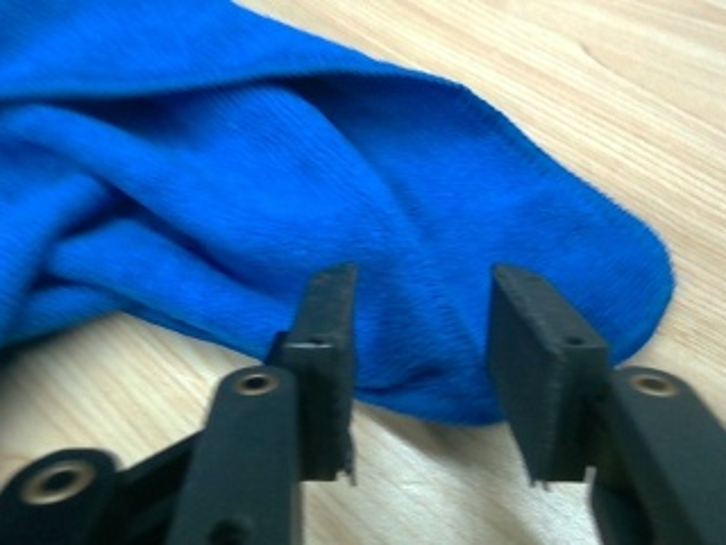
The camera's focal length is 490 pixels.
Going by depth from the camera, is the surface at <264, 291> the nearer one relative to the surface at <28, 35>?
Yes
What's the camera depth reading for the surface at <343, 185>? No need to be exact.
13cm.
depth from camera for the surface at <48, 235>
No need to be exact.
About 12cm.
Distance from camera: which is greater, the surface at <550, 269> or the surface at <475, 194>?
Looks like the surface at <475, 194>.
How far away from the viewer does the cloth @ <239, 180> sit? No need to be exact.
The camera is 13cm from the cloth @ <239, 180>.
